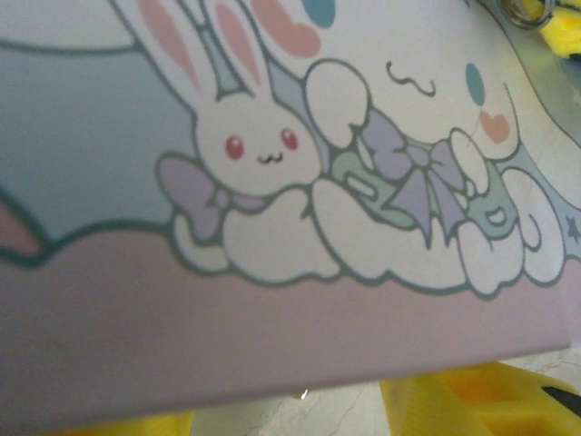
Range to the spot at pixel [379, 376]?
Roughly 1.6 in.
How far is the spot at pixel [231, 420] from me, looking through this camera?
Roughly 3.9 in.
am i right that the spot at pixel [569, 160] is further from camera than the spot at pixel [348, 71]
Yep.
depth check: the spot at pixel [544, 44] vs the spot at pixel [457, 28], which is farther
The spot at pixel [544, 44].
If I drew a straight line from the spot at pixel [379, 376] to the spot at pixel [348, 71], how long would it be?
Roughly 1.4 in.
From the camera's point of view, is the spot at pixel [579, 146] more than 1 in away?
Yep.
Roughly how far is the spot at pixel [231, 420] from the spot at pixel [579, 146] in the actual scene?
Roughly 4.4 in.
